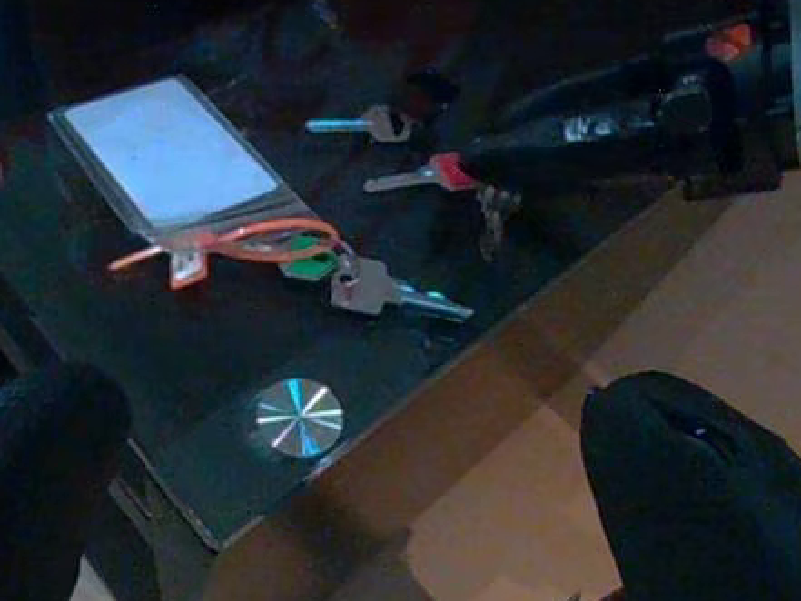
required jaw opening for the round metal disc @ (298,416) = 33 mm
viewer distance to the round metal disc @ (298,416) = 261 mm
